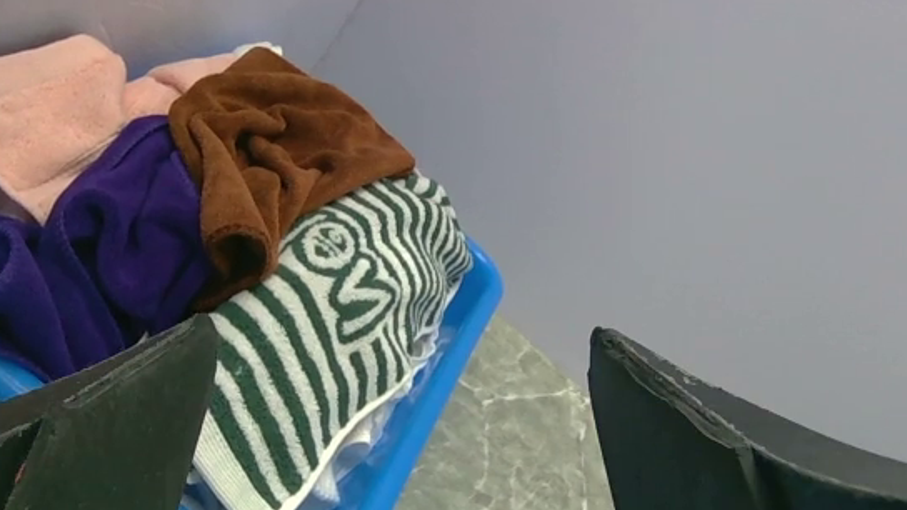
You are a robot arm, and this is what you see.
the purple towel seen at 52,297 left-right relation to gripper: Left.
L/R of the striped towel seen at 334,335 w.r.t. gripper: Left.
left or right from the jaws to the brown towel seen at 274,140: Left.
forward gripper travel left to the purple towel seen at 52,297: 7.9 centimetres.
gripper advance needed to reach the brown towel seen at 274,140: 24.8 centimetres.
